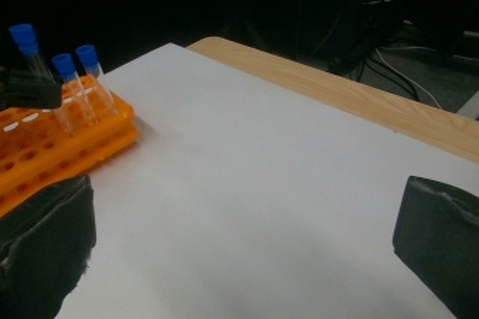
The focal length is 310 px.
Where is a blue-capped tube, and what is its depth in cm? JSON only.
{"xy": [85, 51], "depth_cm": 27.4}
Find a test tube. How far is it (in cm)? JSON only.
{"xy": [21, 31], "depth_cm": 24.1}
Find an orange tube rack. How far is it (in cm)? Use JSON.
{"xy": [19, 155], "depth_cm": 29.3}
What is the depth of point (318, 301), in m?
0.214
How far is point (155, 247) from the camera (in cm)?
26.0
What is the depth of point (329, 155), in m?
0.311
